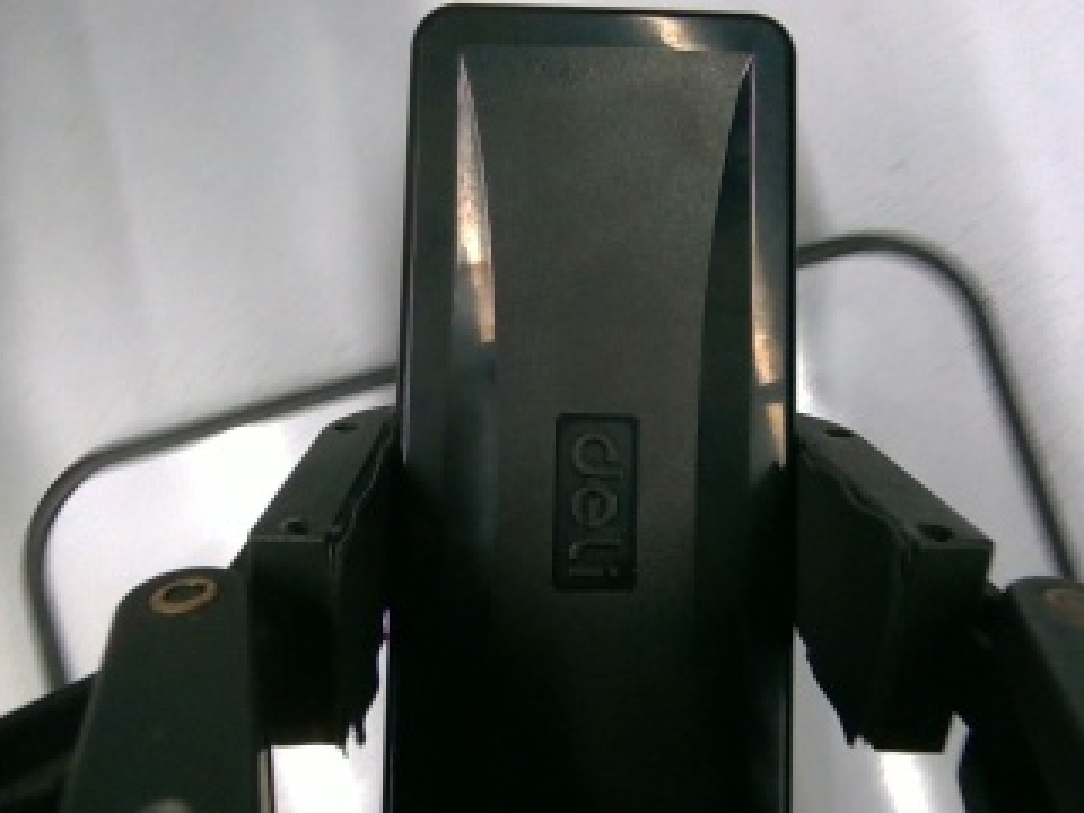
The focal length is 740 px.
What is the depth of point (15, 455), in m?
0.122
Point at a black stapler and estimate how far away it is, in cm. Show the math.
Location: (597, 421)
Opposite edges: (401, 409), (790, 409)
Span in pixels = 790 - 401 = 389 px
Real span: about 4.2 cm
Distance = focal length * real span / span in pixels = 740 * 4.2 / 389 = 8.0 cm
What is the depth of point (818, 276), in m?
0.119
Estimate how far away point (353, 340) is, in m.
0.122
